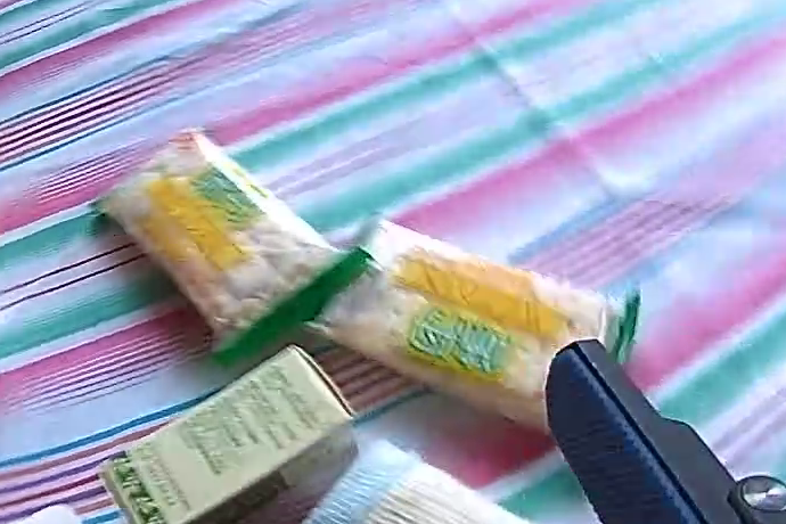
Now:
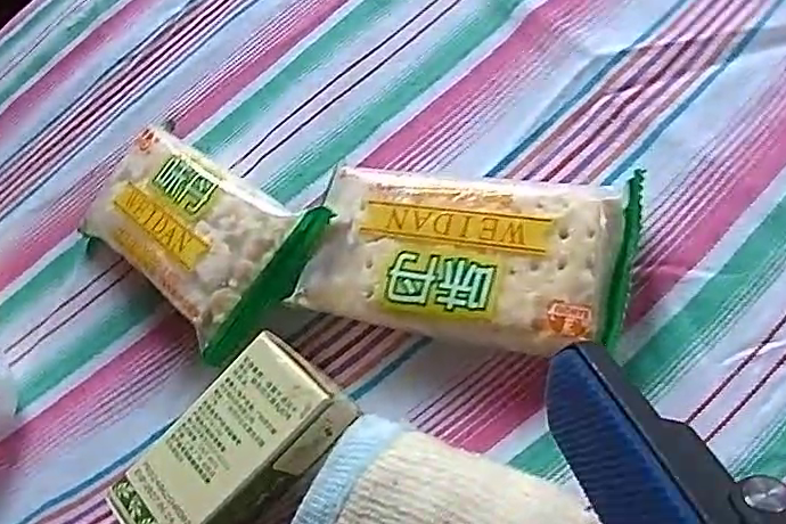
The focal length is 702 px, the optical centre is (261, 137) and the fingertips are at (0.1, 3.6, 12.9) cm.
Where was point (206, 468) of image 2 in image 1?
[217, 461]
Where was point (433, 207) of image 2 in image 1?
[464, 277]
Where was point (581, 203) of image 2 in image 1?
[589, 305]
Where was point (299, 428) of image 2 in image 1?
[316, 441]
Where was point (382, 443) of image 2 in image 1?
[402, 466]
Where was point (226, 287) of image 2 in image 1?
[256, 298]
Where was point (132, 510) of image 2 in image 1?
[128, 487]
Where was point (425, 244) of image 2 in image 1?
[452, 307]
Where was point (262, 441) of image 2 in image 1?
[280, 445]
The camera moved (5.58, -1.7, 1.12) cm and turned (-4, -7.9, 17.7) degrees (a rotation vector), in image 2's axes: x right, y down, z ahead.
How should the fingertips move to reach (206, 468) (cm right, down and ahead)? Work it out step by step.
Match in image 1: (217, 461)
Lens distortion: noticeable, but triangulation still works here
Without the rotation = (217, 461) rotated by (4, 7.9, -17.7) degrees = (404, 390)
Shift in x = 404 - 206 = 198 px
Pixels from centre = 404 - 261 = 143 px
Depth = (focal length * move right - pixels from centre * move ahead) / shift = (702 * 5.58 - 143 * 1.12) / 198 = (3917.16 - 160.16) / 198 = 3757 / 198 = 19.0 cm
Right of the camera ~ -1.6 cm
Down from the camera ~ 9.8 cm
From the fingertips = (right, down, depth) - fingertips = (-1.6, 9.8, 19.0) - (0.1, 3.6, 12.9) = (-1.7, 6.2, 6.1) cm
Between the fingers? no
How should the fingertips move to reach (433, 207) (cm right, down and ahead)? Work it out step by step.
Match in image 1: (464, 277)
Lens distortion: small
Without the rotation = (464, 277) rotated by (4, 7.9, -17.7) degrees = (598, 147)
Shift in x = 598 - 433 = 165 px
Pixels from centre = 598 - 261 = 337 px
Depth = (focal length * move right - pixels from centre * move ahead) / shift = (702 * 5.58 - 337 * 1.12) / 165 = (3917.16 - 377.44) / 165 = 3539.72 / 165 = 21.5 cm
Right of the camera = (x - centre x) * depth / focal length = (433 - 261) * 21.5 / 702 = 5.3 cm
Down from the camera = (y - centre y) * depth / focal length = (207 - 137) * 21.5 / 702 = 2.1 cm
From the fingertips = (right, down, depth) - fingertips = (5.3, 2.1, 21.5) - (0.1, 3.6, 12.9) = (5.2, -1.5, 8.6) cm
Between the fingers? no
